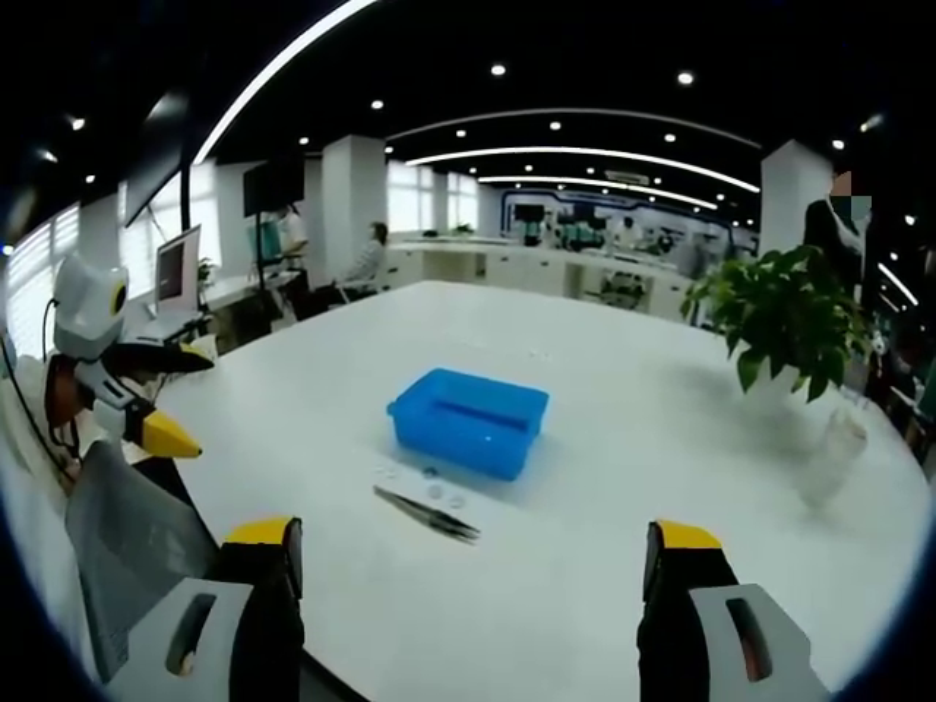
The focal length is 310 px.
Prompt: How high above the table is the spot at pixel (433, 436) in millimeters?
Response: 32

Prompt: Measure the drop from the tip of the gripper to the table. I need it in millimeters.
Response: 138

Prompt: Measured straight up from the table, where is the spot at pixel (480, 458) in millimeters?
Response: 21

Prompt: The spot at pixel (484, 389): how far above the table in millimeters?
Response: 40

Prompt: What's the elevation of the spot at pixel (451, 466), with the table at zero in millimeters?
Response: 0

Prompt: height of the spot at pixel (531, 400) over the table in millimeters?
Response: 40

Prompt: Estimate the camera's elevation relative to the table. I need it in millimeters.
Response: 251

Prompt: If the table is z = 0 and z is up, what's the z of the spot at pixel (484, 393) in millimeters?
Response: 35

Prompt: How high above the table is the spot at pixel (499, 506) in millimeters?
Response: 0

